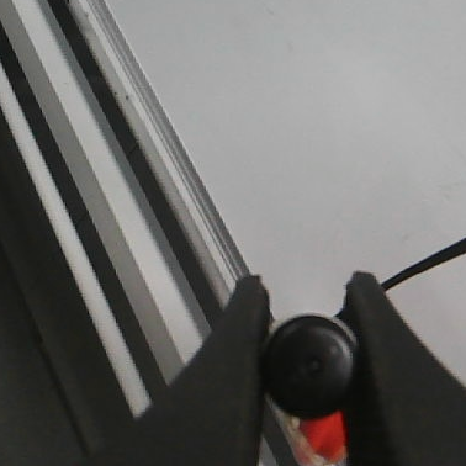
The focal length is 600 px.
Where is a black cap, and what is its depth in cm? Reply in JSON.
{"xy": [310, 350], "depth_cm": 8.6}
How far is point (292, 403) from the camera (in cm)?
8.5
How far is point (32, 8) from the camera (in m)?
0.319
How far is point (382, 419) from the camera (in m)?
0.069
